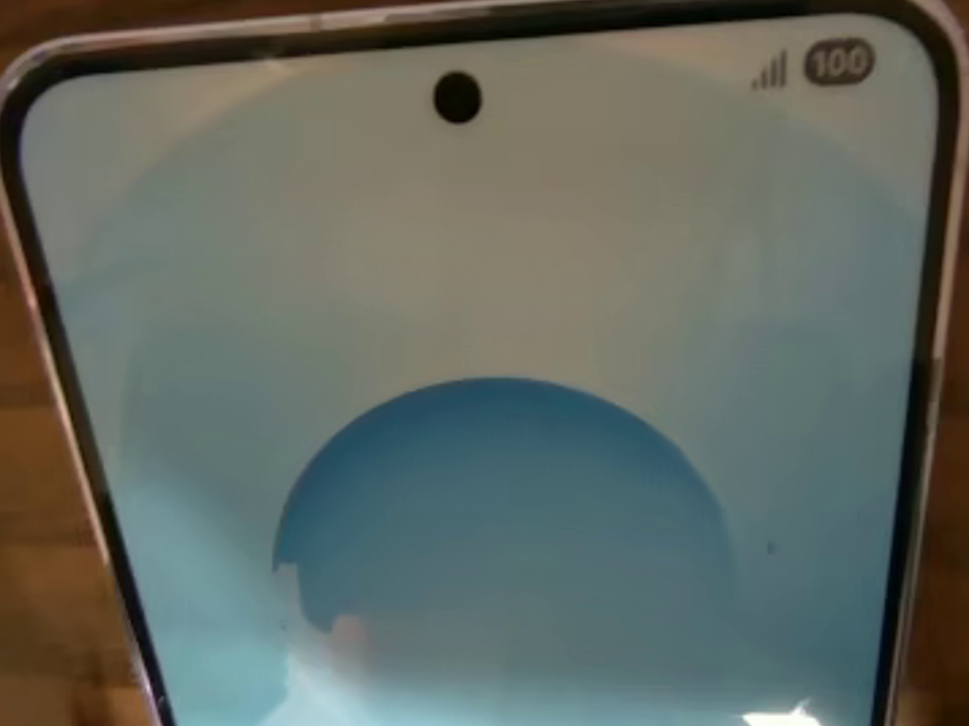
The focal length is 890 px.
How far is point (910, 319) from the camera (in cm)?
7.3
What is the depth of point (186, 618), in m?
0.09
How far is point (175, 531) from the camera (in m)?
0.08
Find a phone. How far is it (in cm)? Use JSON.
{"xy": [485, 262], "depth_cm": 7.1}
